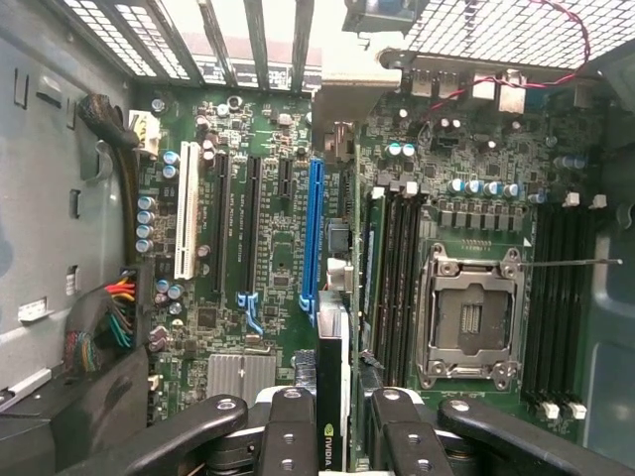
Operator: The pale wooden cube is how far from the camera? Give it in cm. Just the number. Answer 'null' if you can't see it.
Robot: null
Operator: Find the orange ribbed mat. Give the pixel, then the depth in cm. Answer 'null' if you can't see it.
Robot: null
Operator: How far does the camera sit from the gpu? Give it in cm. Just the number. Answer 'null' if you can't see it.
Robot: 12.6
